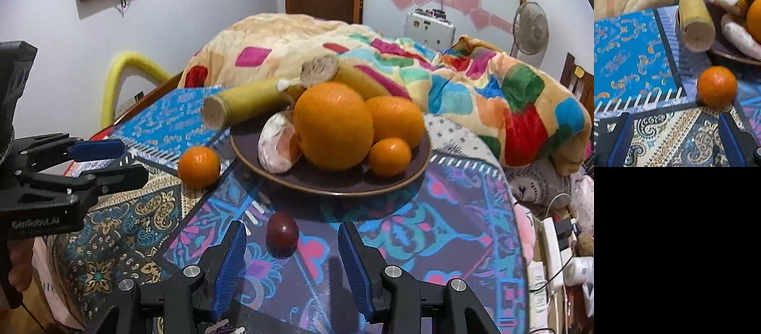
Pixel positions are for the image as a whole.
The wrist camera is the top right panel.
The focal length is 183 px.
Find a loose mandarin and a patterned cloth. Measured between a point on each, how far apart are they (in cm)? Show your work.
Loose mandarin: at (717, 85), depth ≈ 15.0 cm
Patterned cloth: at (602, 57), depth ≈ 21.3 cm
Offset across the image ≈ 12.9 cm
Depth offset = 21.3 - 15.0 = 6.3 cm
Distance = √(offset across the image² + depth offset²) = √(12.9² + 6.3²) = 14.4 cm
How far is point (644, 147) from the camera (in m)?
0.138
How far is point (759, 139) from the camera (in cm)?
13.9
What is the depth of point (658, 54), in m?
0.216
